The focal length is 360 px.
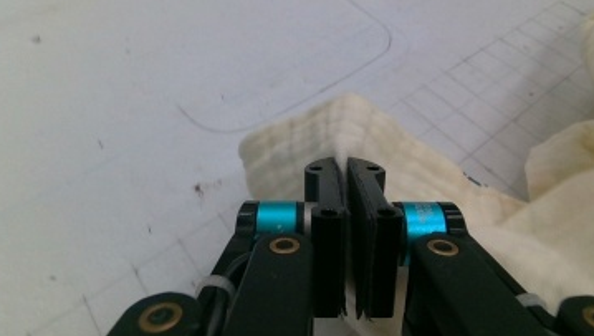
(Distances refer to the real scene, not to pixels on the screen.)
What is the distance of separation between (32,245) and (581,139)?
0.861 ft

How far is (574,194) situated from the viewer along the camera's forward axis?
16.1 cm

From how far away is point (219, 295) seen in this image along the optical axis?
6.4 cm

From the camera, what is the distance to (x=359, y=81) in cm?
21.0

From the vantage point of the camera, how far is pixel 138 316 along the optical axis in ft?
0.188

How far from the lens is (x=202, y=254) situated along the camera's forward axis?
0.490ft

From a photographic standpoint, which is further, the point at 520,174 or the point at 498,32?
the point at 498,32

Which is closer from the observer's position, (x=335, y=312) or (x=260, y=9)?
(x=335, y=312)

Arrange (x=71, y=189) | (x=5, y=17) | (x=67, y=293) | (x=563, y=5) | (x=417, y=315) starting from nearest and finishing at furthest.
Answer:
(x=417, y=315), (x=67, y=293), (x=71, y=189), (x=5, y=17), (x=563, y=5)

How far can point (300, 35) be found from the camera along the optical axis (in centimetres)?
23.3

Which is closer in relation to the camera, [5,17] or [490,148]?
[490,148]

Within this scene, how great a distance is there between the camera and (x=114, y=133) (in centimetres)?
18.4

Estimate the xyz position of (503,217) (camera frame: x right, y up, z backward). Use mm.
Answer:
(94, -23, -160)

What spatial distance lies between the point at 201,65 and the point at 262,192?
0.100 m

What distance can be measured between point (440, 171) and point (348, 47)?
0.104m

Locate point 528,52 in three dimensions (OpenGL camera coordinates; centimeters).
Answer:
(15.2, 7.6, -23.1)

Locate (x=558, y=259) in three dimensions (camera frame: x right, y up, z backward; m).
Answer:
(0.106, -0.037, -0.141)

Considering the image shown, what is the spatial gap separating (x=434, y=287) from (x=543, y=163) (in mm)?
150

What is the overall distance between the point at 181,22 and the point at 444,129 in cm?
17.8

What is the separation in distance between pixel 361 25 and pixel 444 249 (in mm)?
204

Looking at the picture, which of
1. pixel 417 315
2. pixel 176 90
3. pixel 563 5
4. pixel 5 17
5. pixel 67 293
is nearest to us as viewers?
pixel 417 315

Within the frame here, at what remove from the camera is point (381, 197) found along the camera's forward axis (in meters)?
0.087

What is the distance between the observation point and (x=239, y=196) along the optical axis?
16.5 cm
